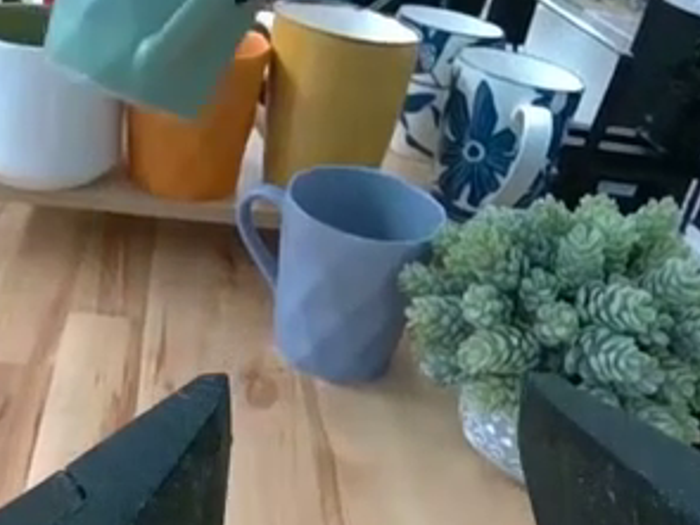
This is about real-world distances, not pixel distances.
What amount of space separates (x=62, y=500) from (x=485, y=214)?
12.70 inches

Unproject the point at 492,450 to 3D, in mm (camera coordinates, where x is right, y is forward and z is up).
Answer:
(71, 385, -94)

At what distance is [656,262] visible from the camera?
1.174 ft

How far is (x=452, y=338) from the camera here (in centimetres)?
36.4

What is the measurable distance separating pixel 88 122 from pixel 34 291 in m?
0.106

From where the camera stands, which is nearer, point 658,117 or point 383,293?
point 383,293

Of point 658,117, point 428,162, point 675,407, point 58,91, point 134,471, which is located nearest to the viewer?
point 134,471

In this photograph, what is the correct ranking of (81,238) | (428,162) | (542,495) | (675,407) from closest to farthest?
(542,495) → (675,407) → (81,238) → (428,162)

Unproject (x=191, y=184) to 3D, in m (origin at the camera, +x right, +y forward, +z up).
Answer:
(-0.102, 0.487, 0.050)

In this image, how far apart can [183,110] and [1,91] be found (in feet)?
0.546

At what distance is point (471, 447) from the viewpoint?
416 millimetres

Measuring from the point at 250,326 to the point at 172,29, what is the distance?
0.216 meters

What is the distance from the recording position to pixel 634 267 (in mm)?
362

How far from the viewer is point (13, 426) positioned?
0.357 meters

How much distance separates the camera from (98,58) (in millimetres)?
306

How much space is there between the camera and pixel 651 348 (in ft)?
1.087

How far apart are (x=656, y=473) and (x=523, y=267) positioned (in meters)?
0.277

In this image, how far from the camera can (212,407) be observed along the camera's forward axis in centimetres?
9.2

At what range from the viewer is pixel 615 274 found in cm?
35.0

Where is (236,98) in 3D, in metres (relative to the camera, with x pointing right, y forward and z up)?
(-0.069, 0.464, 0.099)

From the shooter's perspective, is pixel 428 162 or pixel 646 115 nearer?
pixel 428 162

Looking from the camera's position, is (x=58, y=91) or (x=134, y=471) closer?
(x=134, y=471)

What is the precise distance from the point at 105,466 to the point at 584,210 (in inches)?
13.33
